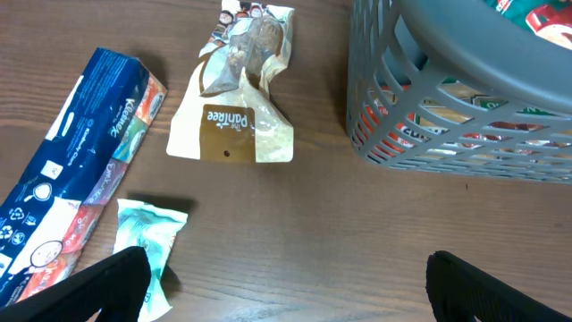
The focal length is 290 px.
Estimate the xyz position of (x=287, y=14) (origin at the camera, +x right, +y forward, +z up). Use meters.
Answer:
(-0.001, 0.359, 0.182)

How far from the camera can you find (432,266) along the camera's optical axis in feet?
0.301

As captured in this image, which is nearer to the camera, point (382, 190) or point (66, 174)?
point (66, 174)

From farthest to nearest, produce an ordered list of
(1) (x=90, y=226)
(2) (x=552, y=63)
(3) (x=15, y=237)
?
(1) (x=90, y=226) > (3) (x=15, y=237) > (2) (x=552, y=63)

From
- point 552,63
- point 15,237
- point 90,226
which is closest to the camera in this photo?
point 552,63

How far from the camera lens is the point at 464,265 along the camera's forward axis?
79 millimetres

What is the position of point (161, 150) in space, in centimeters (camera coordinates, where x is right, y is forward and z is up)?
(-15.7, 35.9, 1.3)

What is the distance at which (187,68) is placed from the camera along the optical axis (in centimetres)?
38.7

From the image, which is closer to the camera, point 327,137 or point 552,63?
point 552,63

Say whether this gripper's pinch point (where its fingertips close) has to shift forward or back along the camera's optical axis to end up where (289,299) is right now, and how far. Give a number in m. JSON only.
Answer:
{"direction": "forward", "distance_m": 0.225}

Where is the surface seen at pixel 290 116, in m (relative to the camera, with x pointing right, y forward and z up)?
(0.004, 0.372, 0.057)

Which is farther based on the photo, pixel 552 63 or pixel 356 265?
pixel 356 265

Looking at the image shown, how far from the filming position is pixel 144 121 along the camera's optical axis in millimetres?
345

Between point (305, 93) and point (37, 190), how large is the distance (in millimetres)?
306

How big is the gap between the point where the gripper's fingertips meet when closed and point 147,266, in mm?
47

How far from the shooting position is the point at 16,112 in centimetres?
36.8

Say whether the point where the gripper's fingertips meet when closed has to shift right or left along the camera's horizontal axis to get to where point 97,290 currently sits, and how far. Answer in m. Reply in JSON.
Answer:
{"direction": "left", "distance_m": 0.047}

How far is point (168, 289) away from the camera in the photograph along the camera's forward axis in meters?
0.320

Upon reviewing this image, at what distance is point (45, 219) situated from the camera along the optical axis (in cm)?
27.0

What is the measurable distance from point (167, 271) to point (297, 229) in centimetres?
15.3

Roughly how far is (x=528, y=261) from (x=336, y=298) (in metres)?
0.228

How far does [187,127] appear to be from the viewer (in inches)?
13.82

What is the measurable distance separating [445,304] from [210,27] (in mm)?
421

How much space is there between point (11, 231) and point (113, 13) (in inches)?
12.12

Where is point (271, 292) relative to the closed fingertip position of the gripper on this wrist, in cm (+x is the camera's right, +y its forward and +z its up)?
(-1.7, 22.6, -11.2)

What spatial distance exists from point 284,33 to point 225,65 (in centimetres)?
8.1

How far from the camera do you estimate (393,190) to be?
1.151ft
